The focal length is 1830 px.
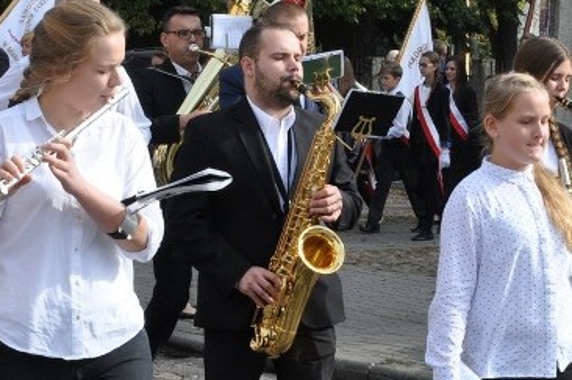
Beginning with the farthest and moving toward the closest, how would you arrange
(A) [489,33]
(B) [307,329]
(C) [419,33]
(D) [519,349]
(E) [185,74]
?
1. (A) [489,33]
2. (C) [419,33]
3. (E) [185,74]
4. (B) [307,329]
5. (D) [519,349]

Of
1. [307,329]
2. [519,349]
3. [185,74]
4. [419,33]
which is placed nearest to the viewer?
[519,349]

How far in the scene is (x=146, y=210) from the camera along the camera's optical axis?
462 centimetres

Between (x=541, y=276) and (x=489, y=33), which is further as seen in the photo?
(x=489, y=33)

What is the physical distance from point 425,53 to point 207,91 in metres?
10.2

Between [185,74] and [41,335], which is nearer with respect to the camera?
[41,335]

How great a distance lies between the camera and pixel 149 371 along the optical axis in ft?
15.2

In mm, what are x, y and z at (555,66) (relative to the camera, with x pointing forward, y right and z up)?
(6529, 958, 438)

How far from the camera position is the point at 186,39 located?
1025cm

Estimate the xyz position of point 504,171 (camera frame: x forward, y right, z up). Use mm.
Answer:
(5419, 644, 55)

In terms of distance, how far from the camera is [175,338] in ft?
39.1

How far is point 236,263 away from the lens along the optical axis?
6.39m

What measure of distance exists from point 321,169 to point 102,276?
1.89m

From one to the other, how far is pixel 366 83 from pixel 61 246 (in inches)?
1059

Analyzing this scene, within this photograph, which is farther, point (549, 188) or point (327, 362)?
point (327, 362)

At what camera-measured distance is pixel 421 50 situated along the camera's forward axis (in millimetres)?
19464

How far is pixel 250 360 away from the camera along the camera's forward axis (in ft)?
21.3

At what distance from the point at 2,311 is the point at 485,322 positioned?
4.93 ft

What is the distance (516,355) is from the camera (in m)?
5.29

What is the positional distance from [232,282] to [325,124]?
2.20 ft

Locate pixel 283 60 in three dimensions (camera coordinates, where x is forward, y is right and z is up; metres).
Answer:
(6.43, -0.01, 0.45)

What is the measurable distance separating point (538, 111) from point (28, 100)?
5.11ft

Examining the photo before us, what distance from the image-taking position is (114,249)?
4663 mm
